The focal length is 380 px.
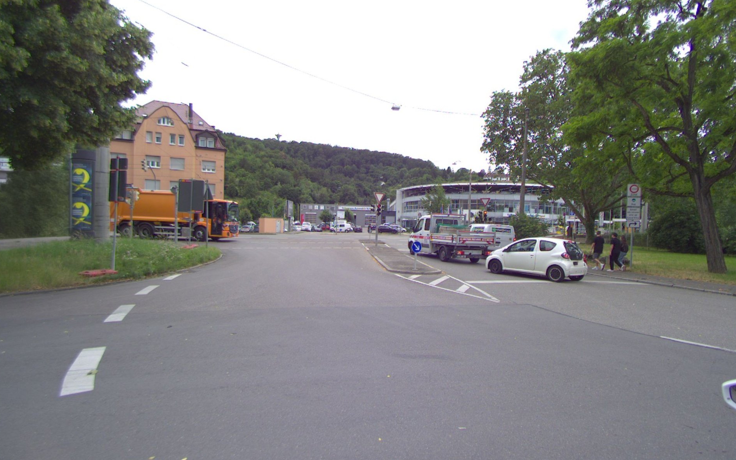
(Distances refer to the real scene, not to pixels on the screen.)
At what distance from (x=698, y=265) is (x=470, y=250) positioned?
10571 millimetres

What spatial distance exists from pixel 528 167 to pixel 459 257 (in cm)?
2300

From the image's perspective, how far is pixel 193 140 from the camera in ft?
180

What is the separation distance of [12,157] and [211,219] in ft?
52.9

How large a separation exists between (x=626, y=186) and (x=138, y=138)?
55.6m

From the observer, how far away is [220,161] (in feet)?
184

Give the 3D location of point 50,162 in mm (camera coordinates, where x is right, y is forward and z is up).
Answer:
(-9232, 11214, 1894)

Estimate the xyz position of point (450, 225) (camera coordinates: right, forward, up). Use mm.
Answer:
(4298, 19751, 206)

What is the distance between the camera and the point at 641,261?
18.6 m

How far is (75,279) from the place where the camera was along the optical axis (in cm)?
997

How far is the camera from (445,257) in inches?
742

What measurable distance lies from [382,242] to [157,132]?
40.9 metres

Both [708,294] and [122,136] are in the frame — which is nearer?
[708,294]

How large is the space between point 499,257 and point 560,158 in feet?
68.2

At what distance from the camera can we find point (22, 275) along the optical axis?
9.16 meters

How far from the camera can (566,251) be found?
505 inches

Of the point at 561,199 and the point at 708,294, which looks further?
the point at 561,199

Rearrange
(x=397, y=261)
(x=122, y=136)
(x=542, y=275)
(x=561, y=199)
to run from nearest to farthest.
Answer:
(x=542, y=275), (x=397, y=261), (x=561, y=199), (x=122, y=136)

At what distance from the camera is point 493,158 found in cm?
3884

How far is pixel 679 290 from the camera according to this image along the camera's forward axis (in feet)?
37.5

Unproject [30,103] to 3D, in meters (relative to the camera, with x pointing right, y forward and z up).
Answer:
(-7.71, 8.81, 2.78)

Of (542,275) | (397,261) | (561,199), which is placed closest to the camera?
(542,275)
